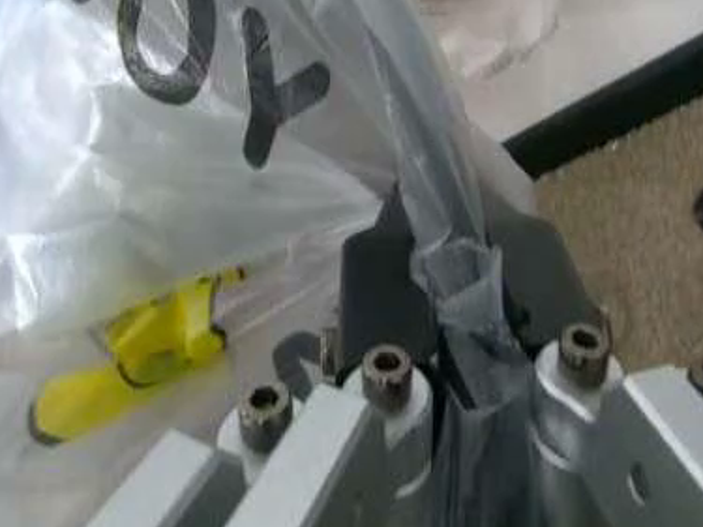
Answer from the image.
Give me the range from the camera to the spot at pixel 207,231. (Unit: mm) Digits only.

142

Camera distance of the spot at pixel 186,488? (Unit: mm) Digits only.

73

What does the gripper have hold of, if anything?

It is holding a gathered piece of clear plastic.

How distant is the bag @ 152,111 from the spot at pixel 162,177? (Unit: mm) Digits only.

11

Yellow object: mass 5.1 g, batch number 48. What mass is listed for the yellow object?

The listed mass is 5.1 g.

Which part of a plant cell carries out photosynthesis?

The chloroplast

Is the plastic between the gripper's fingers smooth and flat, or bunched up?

It is bunched up and creased.

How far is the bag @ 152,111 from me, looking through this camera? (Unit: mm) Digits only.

134

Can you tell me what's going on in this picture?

A robot gripper is pinching part of a clear plastic bag with dark lettering, with a bright yellow object lying to the left and a patch of brown carpet-like surface on the right.

